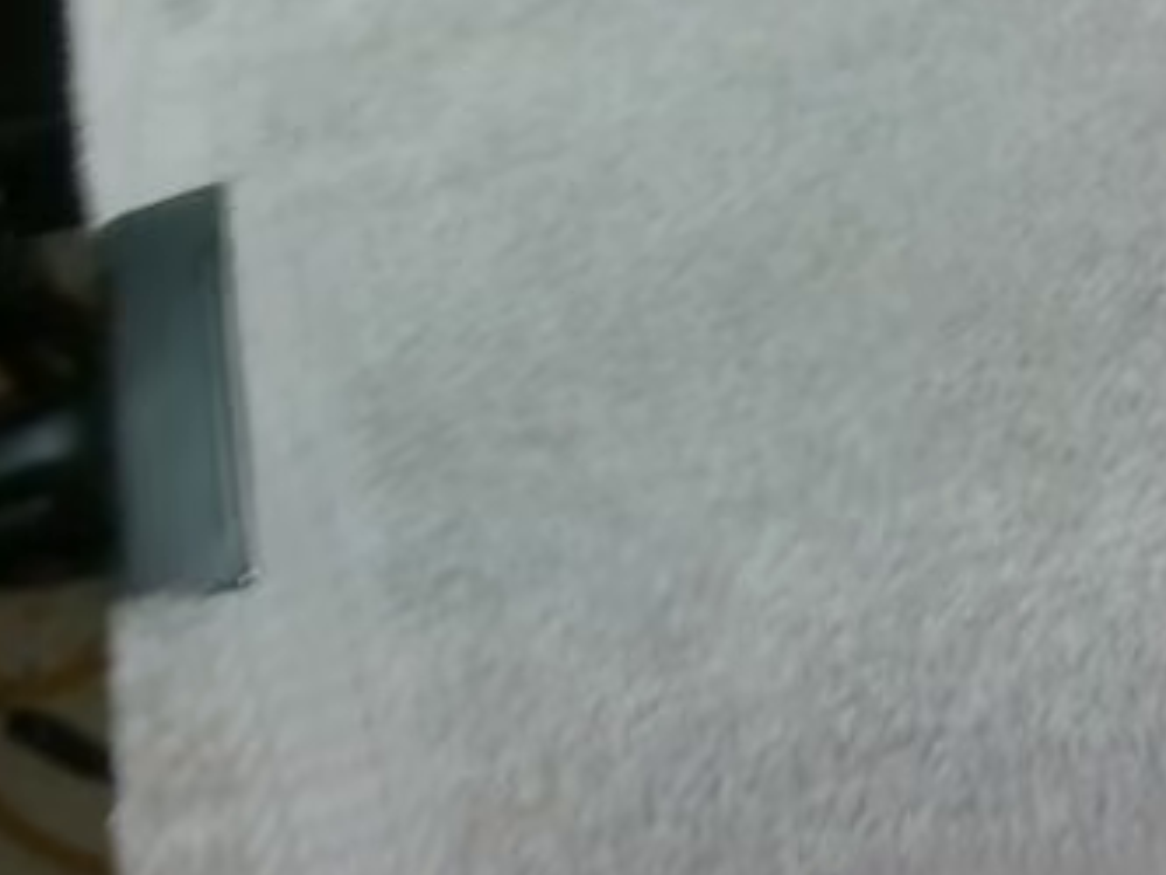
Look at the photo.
- The metal plate at (180, 397) — how wide is it in reality?
- 0.8 inches.
- How far is the metal plate at (180, 397) from me, looking through this camera?
- 13.5 inches.
